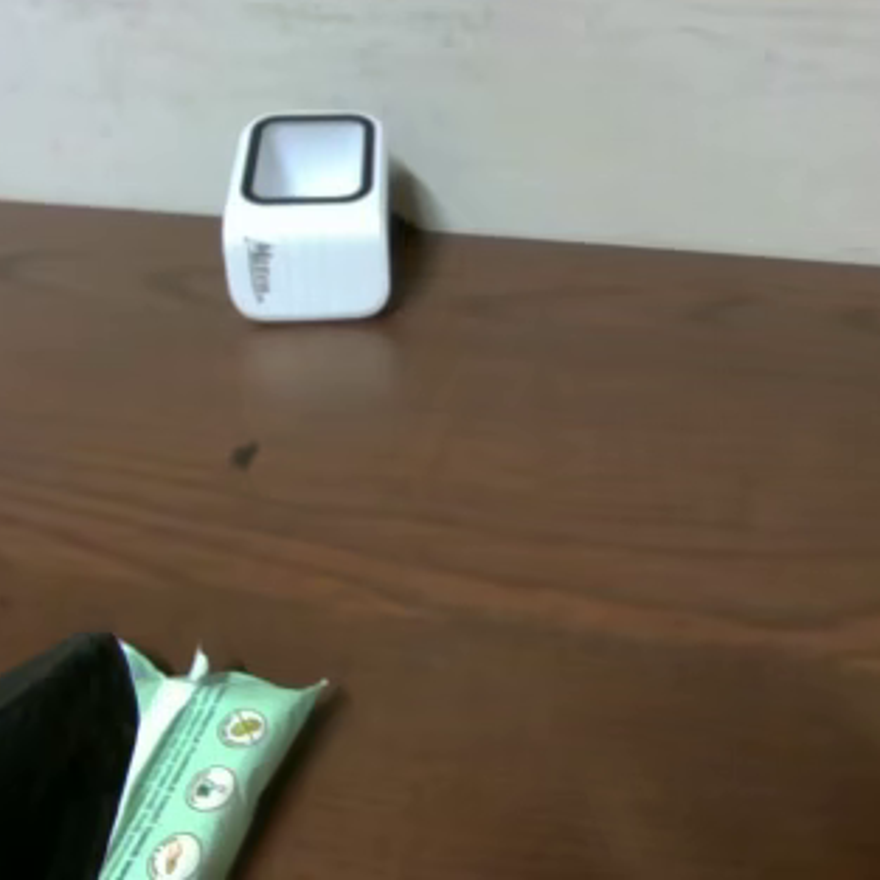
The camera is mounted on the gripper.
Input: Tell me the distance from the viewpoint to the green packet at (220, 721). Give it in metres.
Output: Looks like 0.255 m.
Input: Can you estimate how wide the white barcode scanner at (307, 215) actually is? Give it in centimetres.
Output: 8.7 cm
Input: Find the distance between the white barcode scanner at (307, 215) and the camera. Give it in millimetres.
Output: The white barcode scanner at (307, 215) sits about 487 mm away.
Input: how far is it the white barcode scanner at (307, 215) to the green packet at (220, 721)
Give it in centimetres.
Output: 29.8 cm
